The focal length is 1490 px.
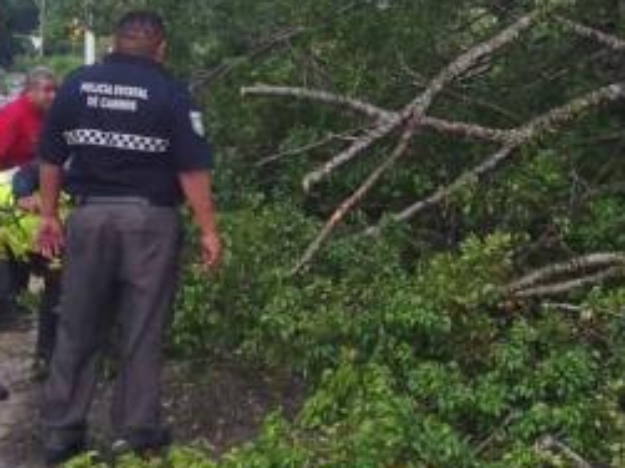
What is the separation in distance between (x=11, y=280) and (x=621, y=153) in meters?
2.95

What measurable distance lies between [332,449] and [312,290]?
1.17 m

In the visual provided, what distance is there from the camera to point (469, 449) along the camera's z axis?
526 cm

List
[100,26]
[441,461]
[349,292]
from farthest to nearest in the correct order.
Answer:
1. [100,26]
2. [349,292]
3. [441,461]

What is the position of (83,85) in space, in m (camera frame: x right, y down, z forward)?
(-0.83, -0.54, 5.51)

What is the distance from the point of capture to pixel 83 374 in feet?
18.8

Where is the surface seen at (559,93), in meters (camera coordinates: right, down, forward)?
(1.22, -0.69, 7.25)

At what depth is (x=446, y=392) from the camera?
5541 millimetres

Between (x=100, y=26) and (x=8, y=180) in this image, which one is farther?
(x=100, y=26)

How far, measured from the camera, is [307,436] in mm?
5551

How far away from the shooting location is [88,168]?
5.57m

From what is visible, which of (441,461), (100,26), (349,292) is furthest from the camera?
(100,26)

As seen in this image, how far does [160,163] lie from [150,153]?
0.06m

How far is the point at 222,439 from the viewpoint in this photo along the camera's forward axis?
597cm

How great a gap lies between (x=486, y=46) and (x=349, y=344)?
1354 millimetres

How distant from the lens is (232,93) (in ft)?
28.0

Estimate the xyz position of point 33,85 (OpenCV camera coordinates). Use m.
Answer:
(-1.37, -0.74, 7.51)

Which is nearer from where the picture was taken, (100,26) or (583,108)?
(583,108)

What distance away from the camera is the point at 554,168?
657cm

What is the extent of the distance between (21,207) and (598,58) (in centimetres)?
280

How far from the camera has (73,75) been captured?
5528 millimetres

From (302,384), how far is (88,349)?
1.21 metres
